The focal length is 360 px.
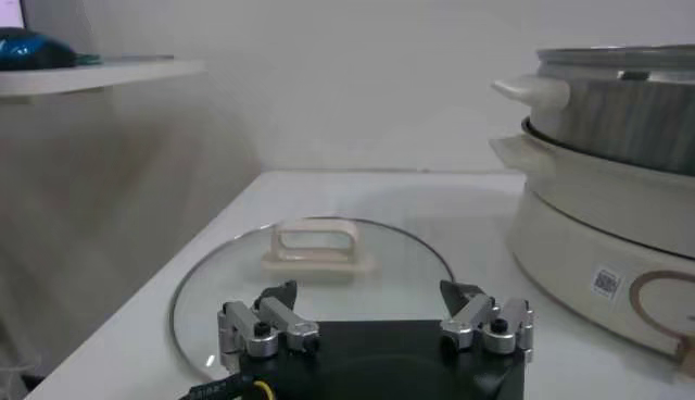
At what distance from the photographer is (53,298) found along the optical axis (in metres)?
0.940

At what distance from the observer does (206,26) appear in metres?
0.624

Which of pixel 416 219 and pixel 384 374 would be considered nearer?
pixel 384 374

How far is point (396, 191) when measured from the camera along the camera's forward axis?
603 millimetres

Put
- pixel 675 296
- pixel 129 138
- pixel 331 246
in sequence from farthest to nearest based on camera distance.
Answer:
pixel 129 138 > pixel 331 246 > pixel 675 296

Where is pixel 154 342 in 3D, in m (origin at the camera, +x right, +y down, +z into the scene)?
(-0.167, 0.119, 0.302)

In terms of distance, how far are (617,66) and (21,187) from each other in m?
1.090

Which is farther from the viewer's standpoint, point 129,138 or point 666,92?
point 129,138

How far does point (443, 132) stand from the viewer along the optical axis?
0.652m

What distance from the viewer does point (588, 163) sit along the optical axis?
10.78 inches

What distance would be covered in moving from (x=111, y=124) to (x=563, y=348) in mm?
837

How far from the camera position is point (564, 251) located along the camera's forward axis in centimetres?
31.3

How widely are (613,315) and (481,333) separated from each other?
20.6cm

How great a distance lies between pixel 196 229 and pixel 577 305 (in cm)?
73.6

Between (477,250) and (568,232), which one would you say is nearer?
(568,232)

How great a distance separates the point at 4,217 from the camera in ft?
2.767

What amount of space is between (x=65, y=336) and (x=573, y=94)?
4.281 feet

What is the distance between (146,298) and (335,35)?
0.490 m

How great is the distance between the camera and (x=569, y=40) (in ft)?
1.864

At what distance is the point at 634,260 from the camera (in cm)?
26.3

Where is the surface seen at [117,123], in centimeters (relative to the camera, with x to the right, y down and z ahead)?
(-47.3, -16.2, 71.8)

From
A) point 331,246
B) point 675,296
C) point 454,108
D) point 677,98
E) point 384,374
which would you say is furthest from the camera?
point 454,108

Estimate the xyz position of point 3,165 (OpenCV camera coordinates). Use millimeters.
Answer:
(-768, -83, 783)
